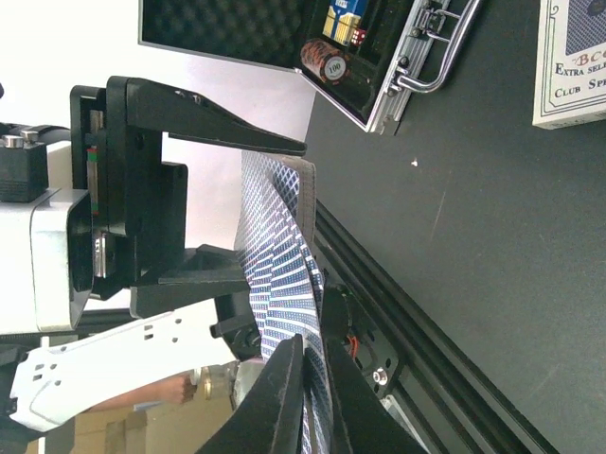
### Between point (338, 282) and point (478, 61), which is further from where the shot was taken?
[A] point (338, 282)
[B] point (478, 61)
[A]

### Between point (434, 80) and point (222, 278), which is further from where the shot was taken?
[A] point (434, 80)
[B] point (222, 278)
[A]

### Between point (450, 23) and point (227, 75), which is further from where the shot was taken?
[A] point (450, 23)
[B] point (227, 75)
[B]

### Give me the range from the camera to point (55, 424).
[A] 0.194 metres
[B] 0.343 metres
[B]

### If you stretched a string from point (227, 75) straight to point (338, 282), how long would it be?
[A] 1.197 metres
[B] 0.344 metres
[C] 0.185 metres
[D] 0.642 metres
[B]

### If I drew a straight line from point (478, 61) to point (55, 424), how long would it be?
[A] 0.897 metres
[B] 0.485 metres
[B]

